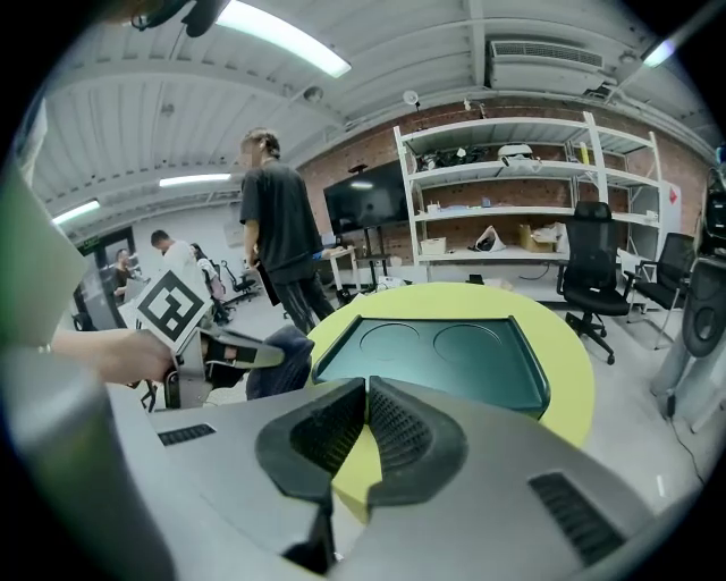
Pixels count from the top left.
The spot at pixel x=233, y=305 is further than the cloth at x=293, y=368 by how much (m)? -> roughly 3.57 m
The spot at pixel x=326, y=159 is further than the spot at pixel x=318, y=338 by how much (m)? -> roughly 2.12 m
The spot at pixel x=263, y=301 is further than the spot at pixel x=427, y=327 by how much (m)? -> roughly 3.38 m
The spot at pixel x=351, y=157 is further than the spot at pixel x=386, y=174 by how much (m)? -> roughly 0.51 m
